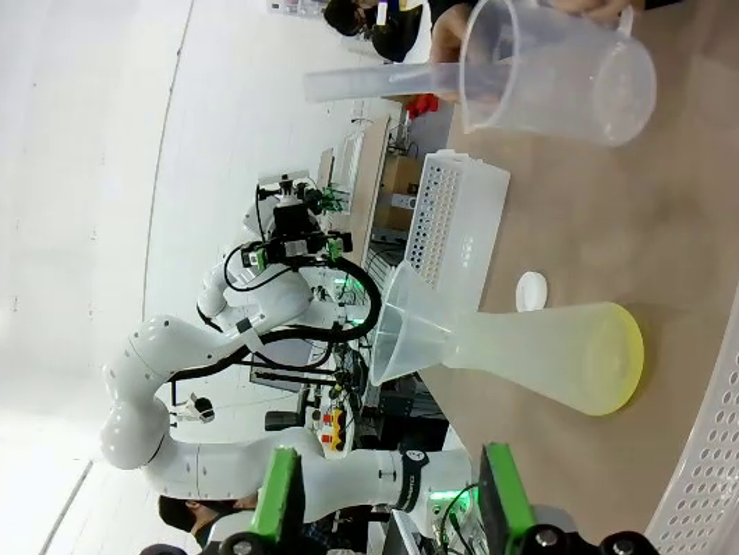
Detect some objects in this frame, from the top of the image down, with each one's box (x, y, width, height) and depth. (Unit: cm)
1. white plastic basket: [404, 151, 105, 159], 68.1 cm
2. clear plastic funnel: [371, 264, 273, 152], 38.9 cm
3. white round cap: [516, 272, 32, 40], 58.5 cm

